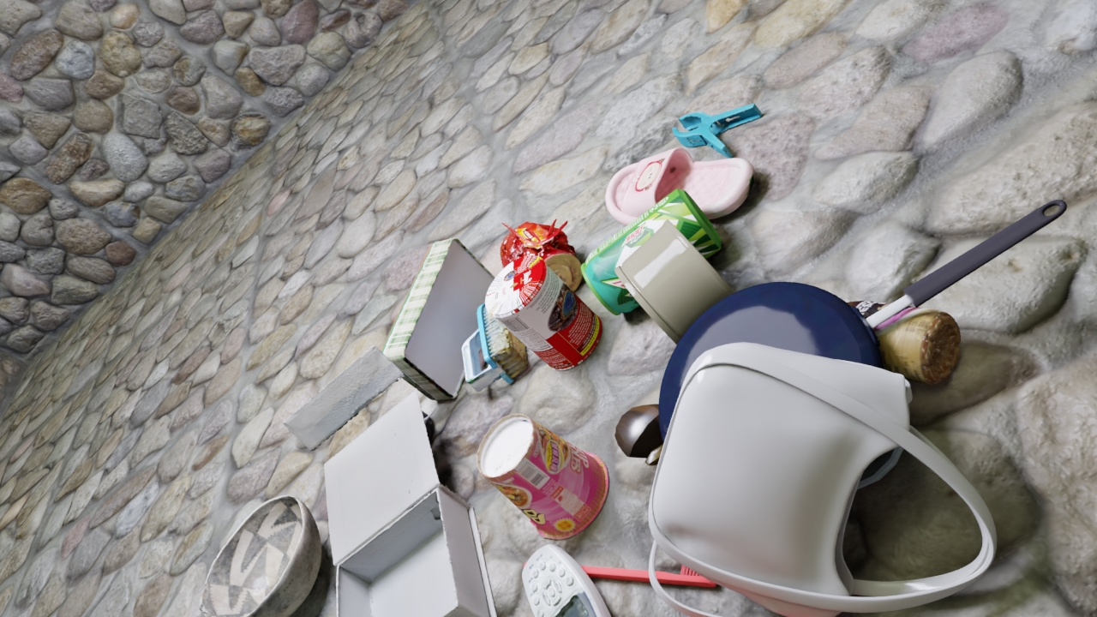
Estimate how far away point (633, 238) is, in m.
0.849
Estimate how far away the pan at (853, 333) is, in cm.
62.5
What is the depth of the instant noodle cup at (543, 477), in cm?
77.7
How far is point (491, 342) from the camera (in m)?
0.991
